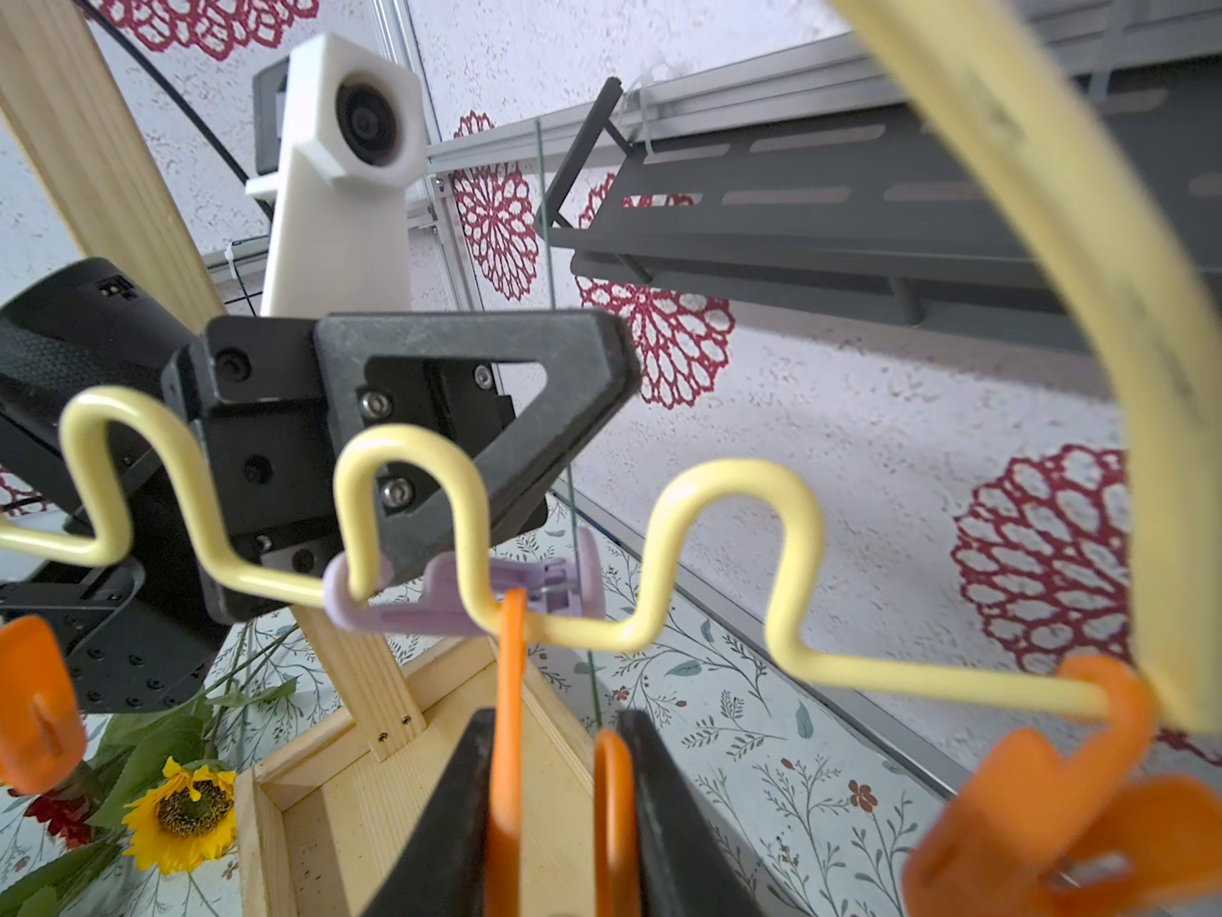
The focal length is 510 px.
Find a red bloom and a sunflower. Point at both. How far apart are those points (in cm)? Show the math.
Red bloom: at (1046, 520), depth ~ 28.5 cm
Sunflower: at (180, 819), depth ~ 41.4 cm
Offset across the image ~ 62.6 cm
Depth offset = 41.4 - 28.5 = 12.9 cm
Straight-line distance = sqrt(offset across the image**2 + depth offset**2) = sqrt(62.6**2 + 12.9**2) = 63.9 cm
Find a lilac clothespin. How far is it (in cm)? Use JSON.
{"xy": [552, 575], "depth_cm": 11.9}
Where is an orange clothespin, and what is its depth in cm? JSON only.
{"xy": [619, 873], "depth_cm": 7.0}
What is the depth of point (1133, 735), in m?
0.069
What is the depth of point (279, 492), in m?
0.126
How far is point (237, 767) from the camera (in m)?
0.476
